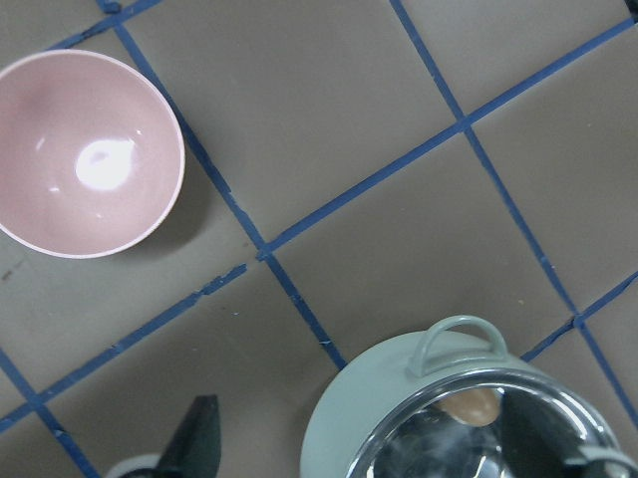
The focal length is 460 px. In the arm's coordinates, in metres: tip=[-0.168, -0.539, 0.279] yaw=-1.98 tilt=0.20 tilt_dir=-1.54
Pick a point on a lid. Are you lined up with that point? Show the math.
Lid: pixel (492, 422)
Going straight down, the gripper lands at: (281, 295)
Gap right in the picture ≈ 0.186 m
Gap up in the picture ≈ -0.117 m
Picture right, in the arm's axes = (cos(yaw), sin(yaw)) = (cos(-1.98), sin(-1.98)) = (-0.398, -0.917)
Picture up, in the arm's axes = (-sin(yaw), cos(yaw)) = (0.917, -0.398)
Move = gap right × picture right + gap up × picture up = 0.186 × (-0.398, -0.917) + (-0.117) × (0.917, -0.398) = (-0.181, -0.124) m
New position = tip + move = (-0.168, -0.539) + (-0.181, -0.124) = (-0.349, -0.663) m
Length of the move = √((-0.181)² + (-0.124)²) = 0.219 m
Lined up (within 0.02 m)? 0.219 ≥ 0.02, so no
